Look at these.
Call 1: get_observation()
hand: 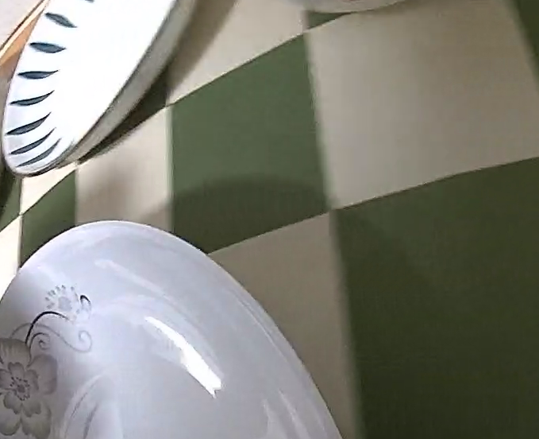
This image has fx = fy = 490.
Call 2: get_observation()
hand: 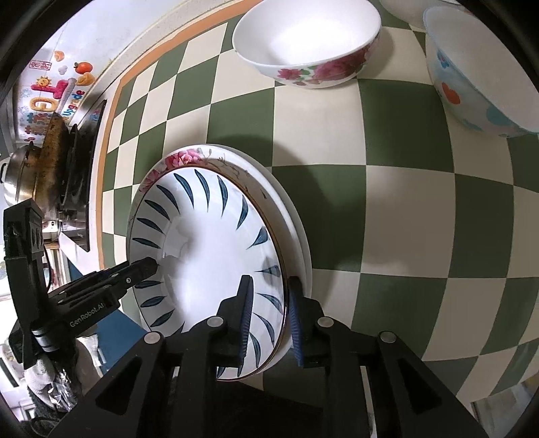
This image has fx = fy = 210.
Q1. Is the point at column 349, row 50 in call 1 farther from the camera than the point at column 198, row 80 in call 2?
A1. no

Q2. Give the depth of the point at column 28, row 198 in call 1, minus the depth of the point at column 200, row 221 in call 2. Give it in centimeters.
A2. 11.1

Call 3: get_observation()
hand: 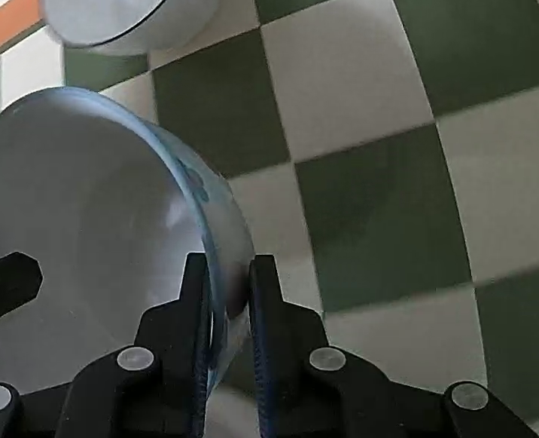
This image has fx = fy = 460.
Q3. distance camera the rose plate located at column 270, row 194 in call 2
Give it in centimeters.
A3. 12.0

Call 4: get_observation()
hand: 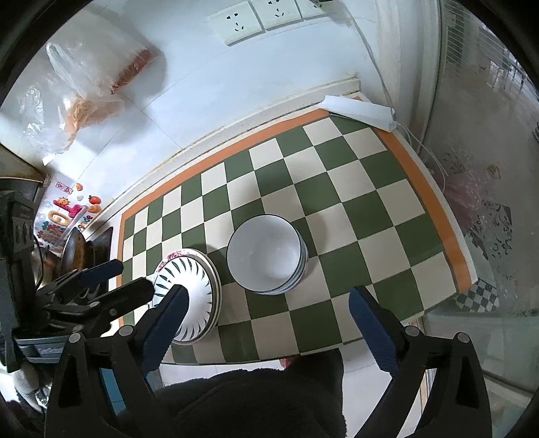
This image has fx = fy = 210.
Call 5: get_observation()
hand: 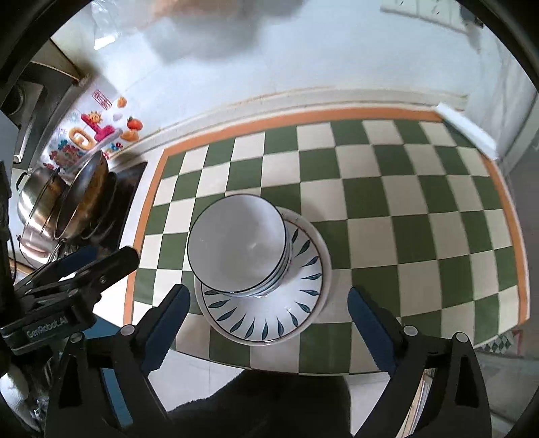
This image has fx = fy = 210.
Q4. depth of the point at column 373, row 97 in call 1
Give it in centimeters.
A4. 15.3

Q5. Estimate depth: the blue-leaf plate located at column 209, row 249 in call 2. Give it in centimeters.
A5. 17.7

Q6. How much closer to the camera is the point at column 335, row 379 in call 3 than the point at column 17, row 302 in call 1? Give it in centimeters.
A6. 9.7

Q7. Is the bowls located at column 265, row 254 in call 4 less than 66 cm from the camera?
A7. yes

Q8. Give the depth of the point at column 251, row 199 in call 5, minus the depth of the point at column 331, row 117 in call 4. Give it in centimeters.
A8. -23.7

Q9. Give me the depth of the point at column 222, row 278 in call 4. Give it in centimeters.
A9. 41.3

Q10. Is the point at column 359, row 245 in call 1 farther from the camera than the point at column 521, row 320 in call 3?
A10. no

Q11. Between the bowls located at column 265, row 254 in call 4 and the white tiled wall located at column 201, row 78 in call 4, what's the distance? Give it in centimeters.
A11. 41.9

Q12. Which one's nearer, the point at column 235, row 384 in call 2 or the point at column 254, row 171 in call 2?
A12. point at column 254, row 171 in call 2

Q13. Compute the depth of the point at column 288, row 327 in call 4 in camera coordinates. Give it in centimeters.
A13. 33.2

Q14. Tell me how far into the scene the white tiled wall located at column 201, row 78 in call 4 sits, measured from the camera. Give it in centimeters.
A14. 36.9

